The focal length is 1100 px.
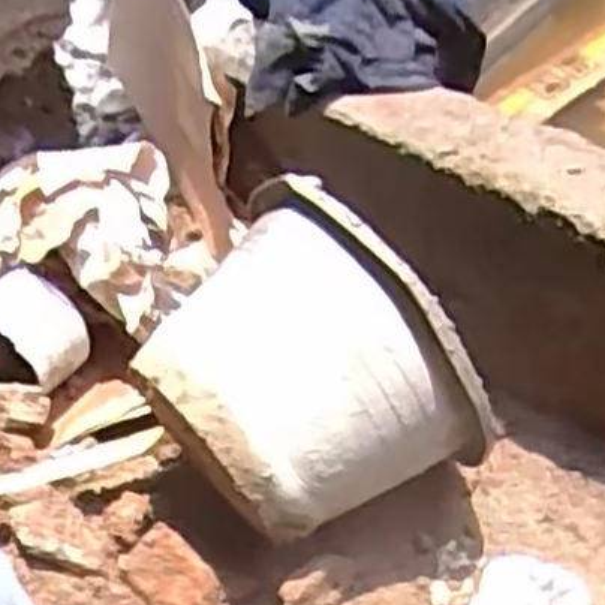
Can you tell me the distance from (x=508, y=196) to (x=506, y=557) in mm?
244

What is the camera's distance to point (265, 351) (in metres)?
0.68

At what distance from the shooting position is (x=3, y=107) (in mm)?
953

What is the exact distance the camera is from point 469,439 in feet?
2.27

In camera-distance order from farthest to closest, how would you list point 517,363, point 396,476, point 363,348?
point 517,363
point 396,476
point 363,348

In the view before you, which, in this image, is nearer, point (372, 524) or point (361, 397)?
point (361, 397)

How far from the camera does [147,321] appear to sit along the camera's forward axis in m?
0.76

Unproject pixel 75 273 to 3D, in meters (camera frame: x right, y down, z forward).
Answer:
(-0.168, -0.021, 0.817)

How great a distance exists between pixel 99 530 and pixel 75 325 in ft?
0.52

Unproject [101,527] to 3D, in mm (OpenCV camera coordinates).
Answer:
(-140, 156, 754)

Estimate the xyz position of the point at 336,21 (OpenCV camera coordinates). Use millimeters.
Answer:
(24, -197, 794)

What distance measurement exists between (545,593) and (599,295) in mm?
200

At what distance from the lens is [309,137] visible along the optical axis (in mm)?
806

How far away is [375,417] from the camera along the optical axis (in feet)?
2.14

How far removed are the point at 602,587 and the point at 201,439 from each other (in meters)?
0.29

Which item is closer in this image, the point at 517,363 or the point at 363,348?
the point at 363,348

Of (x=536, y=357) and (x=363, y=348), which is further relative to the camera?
(x=536, y=357)

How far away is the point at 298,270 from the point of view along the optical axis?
68.2 centimetres

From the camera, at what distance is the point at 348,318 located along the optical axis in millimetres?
648

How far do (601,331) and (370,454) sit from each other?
0.18 meters

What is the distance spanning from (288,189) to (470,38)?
0.728 feet

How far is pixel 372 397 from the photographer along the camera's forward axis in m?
0.65

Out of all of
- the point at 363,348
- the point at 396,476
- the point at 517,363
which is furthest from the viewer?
the point at 517,363
